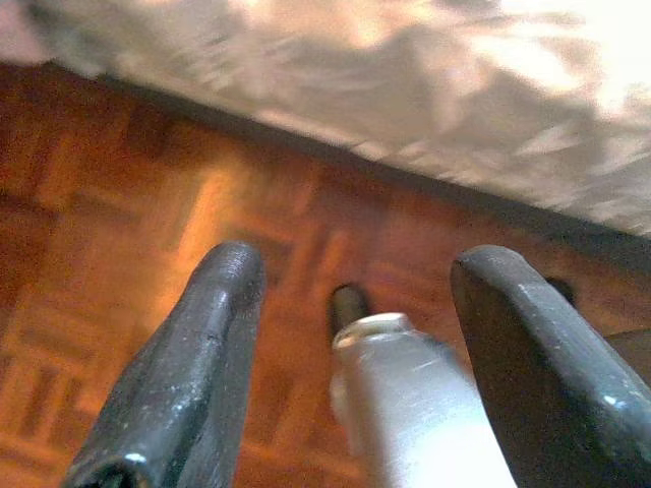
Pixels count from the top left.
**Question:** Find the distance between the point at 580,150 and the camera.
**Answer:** Somewhere near 28.6 cm.

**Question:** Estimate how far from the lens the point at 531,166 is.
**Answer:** Its depth is about 32.1 cm.

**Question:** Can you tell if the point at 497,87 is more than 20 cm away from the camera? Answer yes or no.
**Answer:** yes

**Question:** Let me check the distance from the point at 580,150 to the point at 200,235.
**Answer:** Straight line: 55.3 cm.

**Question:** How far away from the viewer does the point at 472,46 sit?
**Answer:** The camera is 24.9 cm from the point at 472,46.

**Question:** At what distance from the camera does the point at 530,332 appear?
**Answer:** Around 6.8 cm.

